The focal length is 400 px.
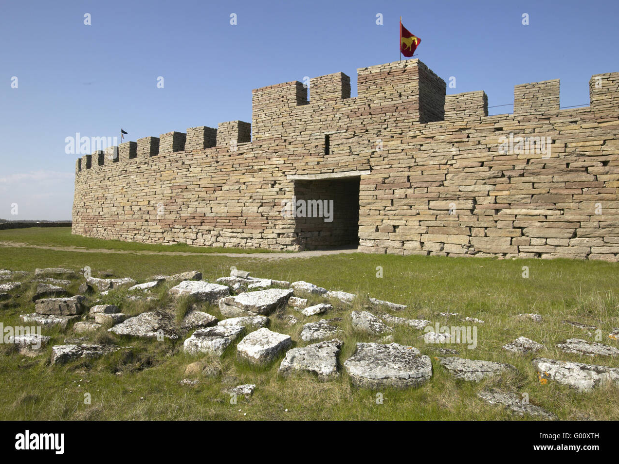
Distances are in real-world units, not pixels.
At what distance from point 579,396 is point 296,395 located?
2.53 metres

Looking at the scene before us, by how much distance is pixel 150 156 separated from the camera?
2017 cm

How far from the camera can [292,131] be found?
14879 mm

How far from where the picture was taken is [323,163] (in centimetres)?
1421

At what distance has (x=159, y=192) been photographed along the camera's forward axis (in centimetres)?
1955

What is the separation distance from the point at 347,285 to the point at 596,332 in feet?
14.8

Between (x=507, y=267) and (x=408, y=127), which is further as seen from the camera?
(x=408, y=127)

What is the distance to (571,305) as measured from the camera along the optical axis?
6.28m

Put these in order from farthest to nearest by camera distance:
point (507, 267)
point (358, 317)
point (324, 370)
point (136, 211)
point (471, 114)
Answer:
point (136, 211), point (471, 114), point (507, 267), point (358, 317), point (324, 370)

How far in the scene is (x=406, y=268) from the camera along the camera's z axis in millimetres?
10227

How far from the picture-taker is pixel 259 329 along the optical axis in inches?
202

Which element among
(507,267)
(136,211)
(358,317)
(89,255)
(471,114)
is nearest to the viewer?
(358,317)

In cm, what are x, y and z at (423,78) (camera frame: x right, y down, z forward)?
(366, -496, 1278)

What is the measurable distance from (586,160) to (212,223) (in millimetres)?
13471

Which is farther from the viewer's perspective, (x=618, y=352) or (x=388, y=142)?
(x=388, y=142)

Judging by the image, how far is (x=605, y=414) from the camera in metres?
3.16

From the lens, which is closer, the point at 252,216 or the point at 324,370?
the point at 324,370

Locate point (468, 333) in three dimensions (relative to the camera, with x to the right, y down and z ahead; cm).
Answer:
(201, 128, 501)

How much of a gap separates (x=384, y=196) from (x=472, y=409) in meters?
10.1

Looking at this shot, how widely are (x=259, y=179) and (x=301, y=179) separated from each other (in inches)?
76.8

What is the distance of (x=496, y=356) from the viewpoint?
14.2ft

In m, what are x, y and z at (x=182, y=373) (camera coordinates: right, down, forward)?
(-1.44, 1.61, 4.49)

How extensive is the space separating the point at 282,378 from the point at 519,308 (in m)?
4.13
